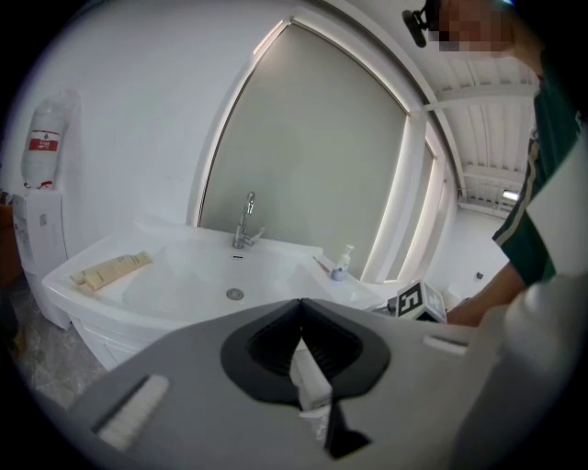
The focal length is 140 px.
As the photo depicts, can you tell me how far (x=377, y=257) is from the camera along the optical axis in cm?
132.1

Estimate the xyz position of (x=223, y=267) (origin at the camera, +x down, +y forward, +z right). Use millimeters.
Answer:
(138, 529, -297)

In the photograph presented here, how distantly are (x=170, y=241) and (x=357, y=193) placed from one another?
1.23m

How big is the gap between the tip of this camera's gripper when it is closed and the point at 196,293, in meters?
0.50

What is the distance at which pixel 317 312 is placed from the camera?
0.09 m

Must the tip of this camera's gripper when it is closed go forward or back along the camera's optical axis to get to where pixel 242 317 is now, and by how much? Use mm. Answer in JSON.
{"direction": "back", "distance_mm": 35}

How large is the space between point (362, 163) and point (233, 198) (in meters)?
0.99

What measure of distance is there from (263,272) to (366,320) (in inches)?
23.00

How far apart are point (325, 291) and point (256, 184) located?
64.4 cm

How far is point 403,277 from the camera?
1832mm

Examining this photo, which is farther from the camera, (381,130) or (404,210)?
(404,210)

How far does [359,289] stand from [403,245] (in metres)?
1.65

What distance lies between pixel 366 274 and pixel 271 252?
1.19 m

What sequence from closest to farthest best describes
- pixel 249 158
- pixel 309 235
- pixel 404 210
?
1. pixel 249 158
2. pixel 309 235
3. pixel 404 210

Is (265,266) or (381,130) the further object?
(381,130)

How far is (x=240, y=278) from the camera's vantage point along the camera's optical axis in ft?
1.83

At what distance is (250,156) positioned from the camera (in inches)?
26.78

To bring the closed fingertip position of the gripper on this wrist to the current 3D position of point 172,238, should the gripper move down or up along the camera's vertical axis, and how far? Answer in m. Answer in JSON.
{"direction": "up", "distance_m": 0.037}

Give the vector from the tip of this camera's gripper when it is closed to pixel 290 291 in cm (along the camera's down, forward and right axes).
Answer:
(21.1, 50.2, -3.0)

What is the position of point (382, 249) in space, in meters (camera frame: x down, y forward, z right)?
(0.153, 1.284, 0.893)

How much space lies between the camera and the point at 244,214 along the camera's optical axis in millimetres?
563

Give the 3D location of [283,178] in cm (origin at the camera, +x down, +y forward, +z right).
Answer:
(-33.1, 78.5, -7.2)

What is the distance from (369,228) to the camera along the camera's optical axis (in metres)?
1.24

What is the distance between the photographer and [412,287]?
19.2cm

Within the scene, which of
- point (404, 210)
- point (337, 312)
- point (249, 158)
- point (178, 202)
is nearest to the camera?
point (337, 312)

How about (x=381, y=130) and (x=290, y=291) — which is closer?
(x=290, y=291)

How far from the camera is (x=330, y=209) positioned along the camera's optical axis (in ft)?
3.22
